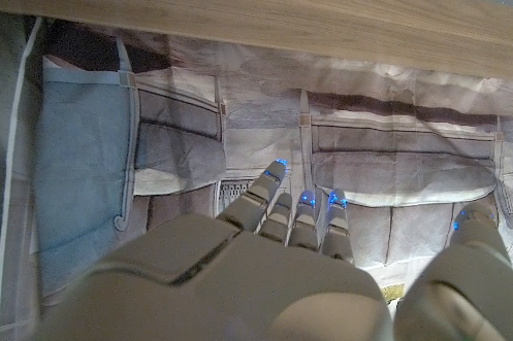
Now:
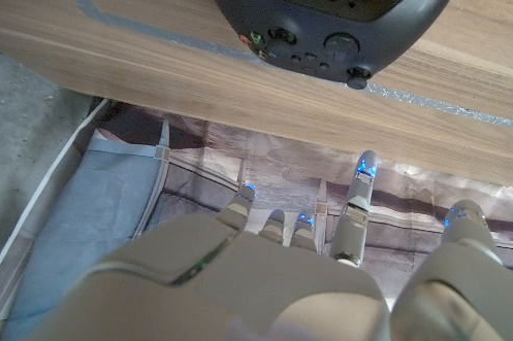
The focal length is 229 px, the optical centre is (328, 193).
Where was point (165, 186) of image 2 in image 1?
[142, 116]
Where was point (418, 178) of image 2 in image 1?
[400, 79]
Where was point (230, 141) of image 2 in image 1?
[197, 57]
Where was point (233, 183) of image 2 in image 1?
[212, 105]
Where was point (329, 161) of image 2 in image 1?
[307, 68]
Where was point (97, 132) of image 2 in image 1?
[46, 59]
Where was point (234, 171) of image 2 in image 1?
[210, 91]
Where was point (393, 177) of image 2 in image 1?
[374, 80]
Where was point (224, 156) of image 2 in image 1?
[195, 75]
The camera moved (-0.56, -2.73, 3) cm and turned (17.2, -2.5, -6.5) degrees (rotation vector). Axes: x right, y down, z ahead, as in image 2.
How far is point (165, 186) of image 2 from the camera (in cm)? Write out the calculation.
Match in image 1: (142, 116)
Lens distortion: small, but non-square pixels can throw off triangulation
Depth by eye ≈ 48.9 cm
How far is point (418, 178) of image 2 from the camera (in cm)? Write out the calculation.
Match in image 1: (400, 79)
Lens distortion: small, but non-square pixels can throw off triangulation
Depth by eye ≈ 57.5 cm
